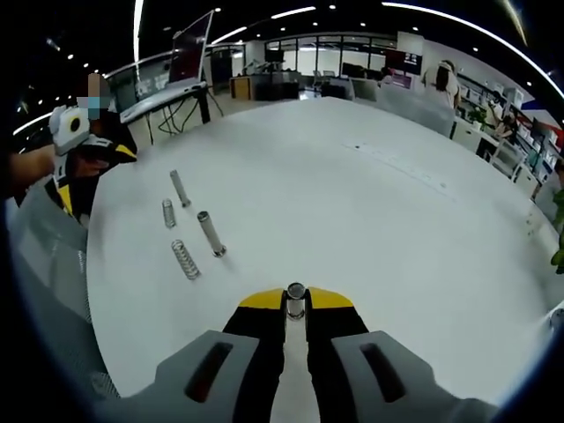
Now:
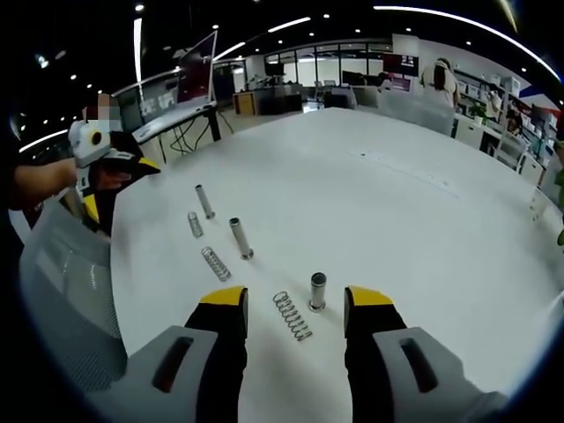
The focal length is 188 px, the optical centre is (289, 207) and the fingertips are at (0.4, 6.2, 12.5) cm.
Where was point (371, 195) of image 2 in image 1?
[364, 191]
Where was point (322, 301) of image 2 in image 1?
[301, 310]
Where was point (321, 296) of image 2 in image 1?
[299, 306]
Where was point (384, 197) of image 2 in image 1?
[378, 195]
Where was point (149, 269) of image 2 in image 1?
[120, 260]
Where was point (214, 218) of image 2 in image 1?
[190, 206]
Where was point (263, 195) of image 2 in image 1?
[245, 184]
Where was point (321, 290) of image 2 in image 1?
[299, 301]
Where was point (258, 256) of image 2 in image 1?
[230, 254]
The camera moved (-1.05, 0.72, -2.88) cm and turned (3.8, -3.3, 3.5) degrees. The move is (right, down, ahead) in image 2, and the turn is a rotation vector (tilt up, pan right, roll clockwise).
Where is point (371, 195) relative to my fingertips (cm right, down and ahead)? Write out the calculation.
In image 1: (364, 191)
Lens distortion: small
Corrected for the turn = (364, 191) rotated by (-3.8, 3.3, -3.5) degrees = (376, 198)
Disparity in x = 376 - 371 = 5 px, too small to triangulate
Estimated depth ~ 30.2 cm
Right of the camera ~ 14.1 cm
Down from the camera ~ -2.1 cm
Offset = (right, down, depth) - fingertips = (14.1, -2.1, 30.2) - (0.4, 6.2, 12.5) = (13.7, -8.3, 17.7) cm
Between the fingers? no
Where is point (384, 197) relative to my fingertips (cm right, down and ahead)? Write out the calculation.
In image 1: (378, 195)
Lens distortion: small
Corrected for the turn = (378, 195) rotated by (-3.8, 3.3, -3.5) degrees = (391, 201)
Disparity in x = 391 - 384 = 7 px, too small to triangulate
Estimated depth ~ 29.4 cm
Right of the camera ~ 16.4 cm
Down from the camera ~ -1.7 cm
Offset = (right, down, depth) - fingertips = (16.4, -1.7, 29.4) - (0.4, 6.2, 12.5) = (16.0, -7.9, 16.9) cm
Between the fingers? no
